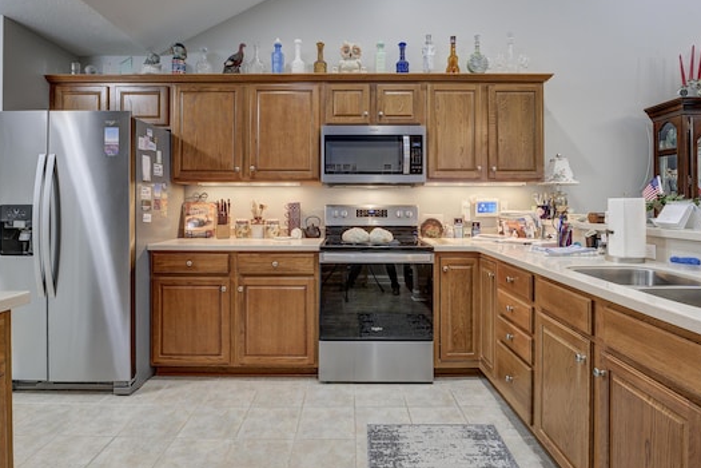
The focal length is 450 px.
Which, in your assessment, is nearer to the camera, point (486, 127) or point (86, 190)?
point (86, 190)

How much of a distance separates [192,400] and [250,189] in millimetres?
1679

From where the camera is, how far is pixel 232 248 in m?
3.00

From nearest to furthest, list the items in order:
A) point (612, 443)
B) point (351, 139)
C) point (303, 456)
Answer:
point (612, 443) < point (303, 456) < point (351, 139)

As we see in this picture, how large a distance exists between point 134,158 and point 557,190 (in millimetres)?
3176

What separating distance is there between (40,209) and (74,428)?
4.27 ft

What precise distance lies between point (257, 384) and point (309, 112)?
1.95m

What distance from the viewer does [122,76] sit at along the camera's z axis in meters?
3.26

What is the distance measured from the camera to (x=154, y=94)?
3297 millimetres

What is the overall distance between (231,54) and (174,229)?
1514mm

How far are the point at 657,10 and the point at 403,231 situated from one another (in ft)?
9.03

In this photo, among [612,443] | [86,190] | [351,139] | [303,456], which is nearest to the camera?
[612,443]

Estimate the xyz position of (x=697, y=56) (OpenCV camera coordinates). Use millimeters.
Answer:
(2797, -1432, 3696)

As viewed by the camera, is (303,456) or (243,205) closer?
(303,456)

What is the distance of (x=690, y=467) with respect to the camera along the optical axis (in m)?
1.14

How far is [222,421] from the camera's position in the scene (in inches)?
95.6

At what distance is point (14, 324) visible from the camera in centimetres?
275

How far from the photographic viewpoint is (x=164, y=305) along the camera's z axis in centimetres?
302

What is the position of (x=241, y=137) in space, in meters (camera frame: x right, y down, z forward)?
(-0.82, -0.73, 3.32)

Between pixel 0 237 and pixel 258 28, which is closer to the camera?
pixel 0 237

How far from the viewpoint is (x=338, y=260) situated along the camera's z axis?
118 inches

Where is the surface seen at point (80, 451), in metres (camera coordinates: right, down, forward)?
(-1.29, 1.03, 2.12)

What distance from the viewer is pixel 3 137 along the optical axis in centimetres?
272
